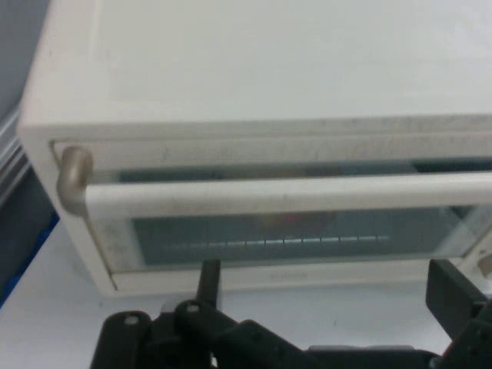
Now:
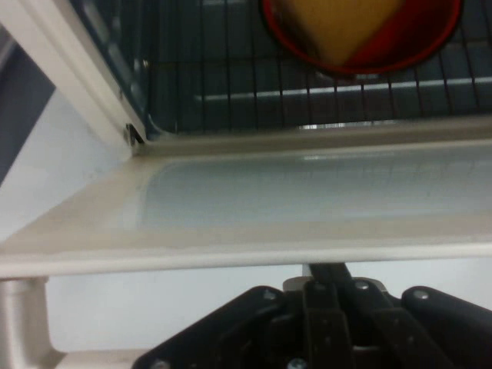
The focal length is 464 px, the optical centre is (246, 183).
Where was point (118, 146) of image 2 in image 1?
[105, 280]
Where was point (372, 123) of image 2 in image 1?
[292, 265]
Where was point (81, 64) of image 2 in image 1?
[96, 225]
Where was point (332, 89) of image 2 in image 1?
[264, 240]
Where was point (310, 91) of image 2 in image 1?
[248, 240]
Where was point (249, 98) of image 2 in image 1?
[204, 244]
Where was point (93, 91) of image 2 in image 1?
[98, 242]
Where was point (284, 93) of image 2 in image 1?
[229, 241]
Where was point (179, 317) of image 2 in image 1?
out of view
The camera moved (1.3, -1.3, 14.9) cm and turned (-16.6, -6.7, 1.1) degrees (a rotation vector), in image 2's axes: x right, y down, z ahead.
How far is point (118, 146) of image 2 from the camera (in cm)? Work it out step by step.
Match in image 1: (105, 280)
Lens distortion: small
Corrected for the turn = (105, 280) rotated by (16.6, 6.7, -1.1) degrees = (165, 145)
Disparity in x = 165 - 118 = 47 px
Pixels from centre = 165 - 246 = -81 px
Depth = (focal length * move right - pixels from centre * move ahead) / disparity = (464 * 1.3 - (-81) * 14.9) / 47 = (603.2 - (-1206.9)) / 47 = 1810.1 / 47 = 38.5 cm
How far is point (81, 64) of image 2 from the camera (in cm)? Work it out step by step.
Match in image 1: (96, 225)
Lens distortion: small
Corrected for the turn = (96, 225) rotated by (16.6, 6.7, -1.1) degrees = (152, 92)
Disparity in x = 152 - 81 = 71 px
Pixels from centre = 152 - 246 = -94 px
Depth = (focal length * move right - pixels from centre * move ahead) / disparity = (464 * 1.3 - (-94) * 14.9) / 71 = (603.2 - (-1400.6)) / 71 = 2003.8 / 71 = 28.2 cm
